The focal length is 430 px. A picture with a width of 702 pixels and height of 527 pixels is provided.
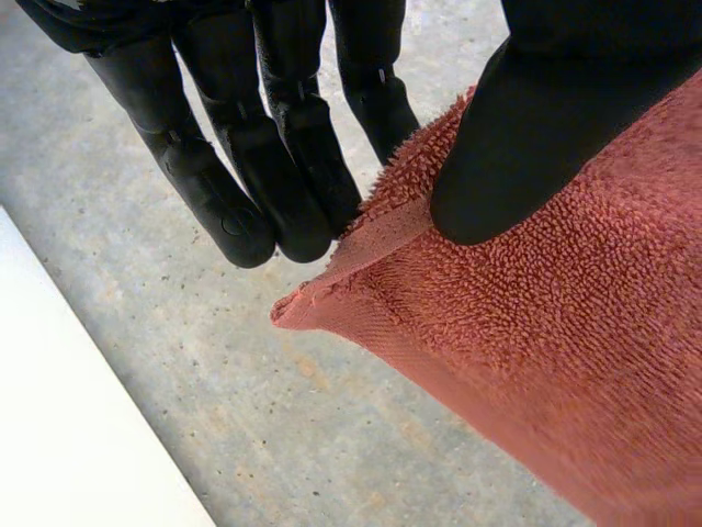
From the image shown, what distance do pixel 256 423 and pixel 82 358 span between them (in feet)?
0.884

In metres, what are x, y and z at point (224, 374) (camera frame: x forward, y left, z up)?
(0.606, 0.180, -0.152)

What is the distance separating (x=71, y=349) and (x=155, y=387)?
4.95 inches

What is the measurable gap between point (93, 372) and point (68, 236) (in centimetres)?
25.9

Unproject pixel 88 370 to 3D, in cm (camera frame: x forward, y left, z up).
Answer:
(60.1, 37.1, -14.5)

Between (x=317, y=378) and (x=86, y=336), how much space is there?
37.1 centimetres

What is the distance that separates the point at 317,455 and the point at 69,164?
656 millimetres

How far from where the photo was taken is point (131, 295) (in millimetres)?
670

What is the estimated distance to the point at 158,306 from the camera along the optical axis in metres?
0.655

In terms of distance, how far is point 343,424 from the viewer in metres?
0.550

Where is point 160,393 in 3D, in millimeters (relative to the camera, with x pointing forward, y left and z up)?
(622, 278, -184)

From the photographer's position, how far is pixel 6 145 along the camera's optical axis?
79.8 centimetres

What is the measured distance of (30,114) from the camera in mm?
802

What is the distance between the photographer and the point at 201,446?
591 mm

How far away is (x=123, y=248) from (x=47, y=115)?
0.334m

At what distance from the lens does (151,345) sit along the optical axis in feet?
2.108

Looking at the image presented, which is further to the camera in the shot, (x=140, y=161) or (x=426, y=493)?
(x=140, y=161)

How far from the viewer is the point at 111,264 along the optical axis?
0.691 meters

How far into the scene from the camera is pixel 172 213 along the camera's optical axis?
68.6 cm

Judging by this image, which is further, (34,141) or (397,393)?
(34,141)
